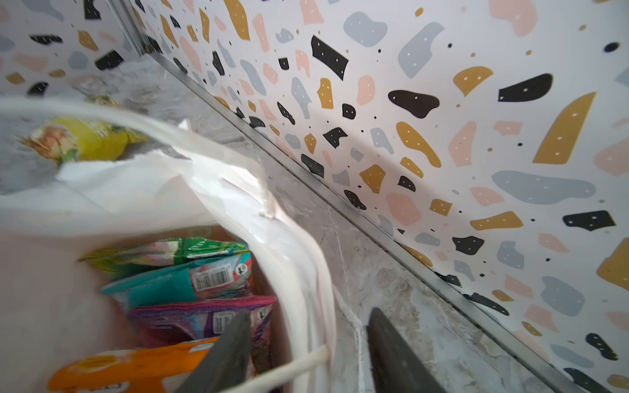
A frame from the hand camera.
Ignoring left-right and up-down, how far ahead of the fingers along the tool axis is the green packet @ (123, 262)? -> I'd say 8.7 cm.
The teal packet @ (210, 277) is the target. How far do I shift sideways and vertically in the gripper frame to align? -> The in-plane displacement from the gripper axis to the teal packet @ (210, 277) amounts to 9.8 cm to the left and 7.5 cm down.
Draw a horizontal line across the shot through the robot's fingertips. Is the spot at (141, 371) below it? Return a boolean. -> True.
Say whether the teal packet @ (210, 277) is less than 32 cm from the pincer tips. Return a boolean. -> True
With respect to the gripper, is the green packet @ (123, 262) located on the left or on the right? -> Left, judging by the image.
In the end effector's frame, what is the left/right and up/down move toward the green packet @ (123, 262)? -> It's 16.8 cm to the left and 5.0 cm down.
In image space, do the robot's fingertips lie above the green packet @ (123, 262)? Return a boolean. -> False.
